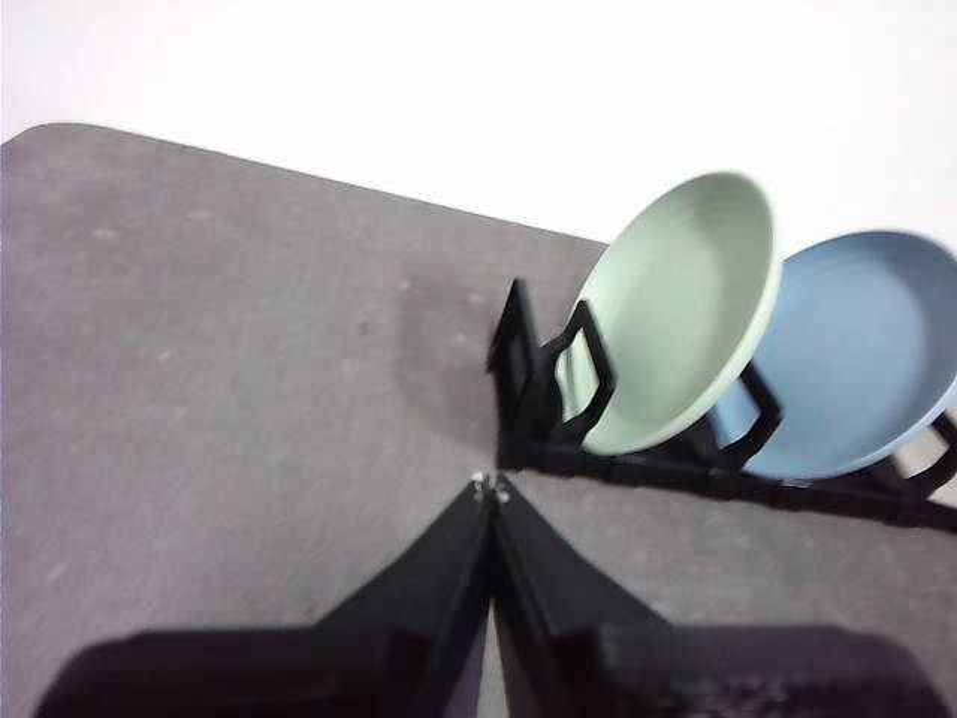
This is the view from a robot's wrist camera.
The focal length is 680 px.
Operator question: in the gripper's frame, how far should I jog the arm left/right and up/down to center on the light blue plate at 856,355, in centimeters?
right by 25.6 centimeters and down by 9.3 centimeters
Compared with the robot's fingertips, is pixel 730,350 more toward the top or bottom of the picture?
top
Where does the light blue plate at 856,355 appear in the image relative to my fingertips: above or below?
above
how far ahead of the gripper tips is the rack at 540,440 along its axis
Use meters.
0.282 meters
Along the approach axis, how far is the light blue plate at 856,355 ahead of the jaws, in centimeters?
33.5 centimeters
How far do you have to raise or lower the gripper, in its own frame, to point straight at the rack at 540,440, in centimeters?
down by 13.3 centimeters
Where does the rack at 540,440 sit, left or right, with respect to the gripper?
right
